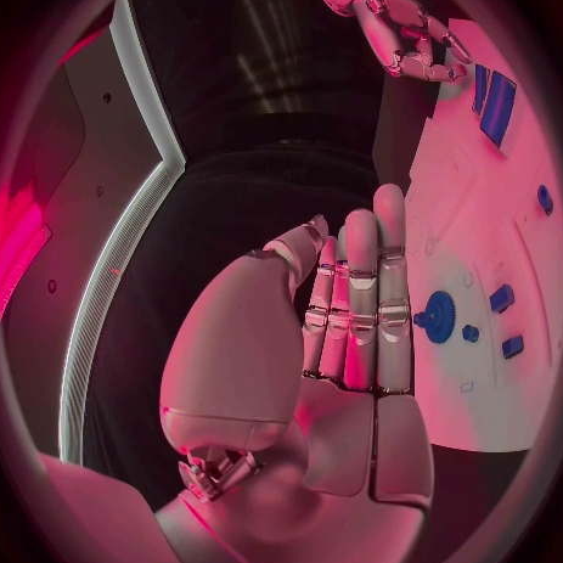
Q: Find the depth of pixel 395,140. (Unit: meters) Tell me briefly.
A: Pixel 395,140 has a depth from the camera of 0.322 m.
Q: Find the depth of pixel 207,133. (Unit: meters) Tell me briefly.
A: Pixel 207,133 has a depth from the camera of 1.190 m.
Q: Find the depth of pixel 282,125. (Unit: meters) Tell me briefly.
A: Pixel 282,125 has a depth from the camera of 1.058 m.
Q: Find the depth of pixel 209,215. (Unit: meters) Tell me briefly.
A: Pixel 209,215 has a depth from the camera of 0.874 m.
